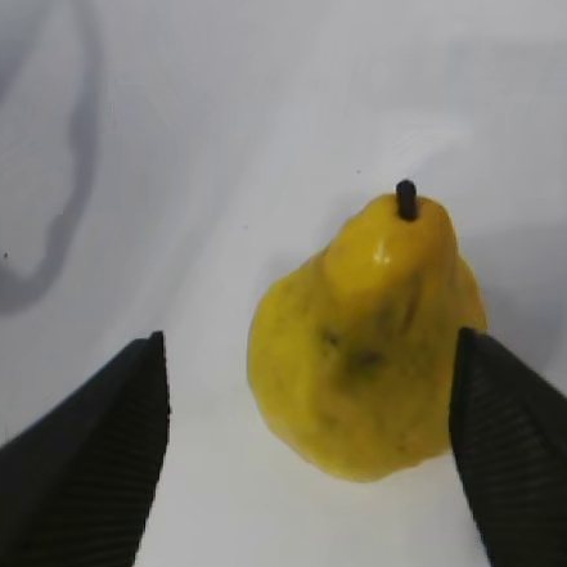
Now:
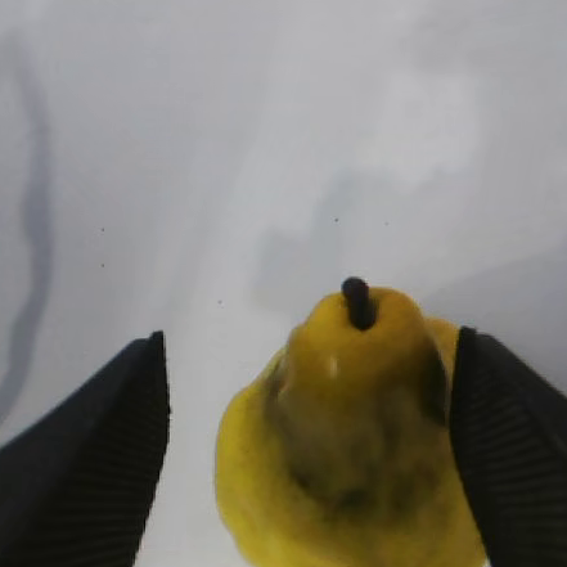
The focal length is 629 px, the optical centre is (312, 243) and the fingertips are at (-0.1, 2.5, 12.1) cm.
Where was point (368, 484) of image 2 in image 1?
[385, 348]
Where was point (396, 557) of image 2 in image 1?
[395, 413]
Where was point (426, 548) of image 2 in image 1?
[421, 411]
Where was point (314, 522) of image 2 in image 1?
[337, 374]
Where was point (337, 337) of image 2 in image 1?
[387, 223]
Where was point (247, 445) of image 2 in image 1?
[285, 316]
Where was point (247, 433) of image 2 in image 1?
[286, 307]
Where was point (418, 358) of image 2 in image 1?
[445, 249]
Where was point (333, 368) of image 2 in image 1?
[380, 247]
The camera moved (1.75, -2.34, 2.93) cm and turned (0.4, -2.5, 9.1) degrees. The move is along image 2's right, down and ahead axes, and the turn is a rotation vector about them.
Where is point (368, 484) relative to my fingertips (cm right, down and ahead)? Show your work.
Match in image 1: (385, 348)
Lens distortion: small
Corrected for the turn = (385, 348) rotated by (-0.4, 2.5, -9.1) degrees = (429, 338)
Disparity in y = 338 - 484 = -146 px
Pixels from centre = 338 - 243 = 95 px
Depth = (focal length * move down - pixels from centre * move ahead) / disparity = (629 * (-2.34) - 95 * 2.93) / (-146) = (-1471.86 - 278.35) / (-146) = -1750.21 / (-146) = 12.0 cm
Right of the camera = (x - centre x) * depth / focal length = (368 - 312) * 12.0 / 629 = 1.1 cm
Down from the camera = (y - centre y) * depth / focal length = (484 - 243) * 12.0 / 629 = 4.6 cm
Offset = (right, down, depth) - fingertips = (1.1, 4.6, 12.0) - (-0.1, 2.5, 12.1) = (1.2, 2.1, -0.1) cm
Between the fingers? maybe
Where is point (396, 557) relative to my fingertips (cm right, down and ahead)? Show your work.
Match in image 1: (395, 413)
Lens distortion: small
Corrected for the turn = (395, 413) rotated by (-0.4, 2.5, -9.1) degrees = (450, 401)
Disparity in y = 401 - 557 = -156 px
Pixels from centre = 401 - 243 = 158 px
Depth = (focal length * move down - pixels from centre * move ahead) / disparity = (629 * (-2.34) - 158 * 2.93) / (-156) = (-1471.86 - 462.94) / (-156) = -1934.8 / (-156) = 12.4 cm
Right of the camera = (x - centre x) * depth / focal length = (396 - 312) * 12.4 / 629 = 1.7 cm
Down from the camera = (y - centre y) * depth / focal length = (557 - 243) * 12.4 / 629 = 6.2 cm
Offset = (right, down, depth) - fingertips = (1.7, 6.2, 12.4) - (-0.1, 2.5, 12.1) = (1.8, 3.7, 0.3) cm
Between the fingers? no
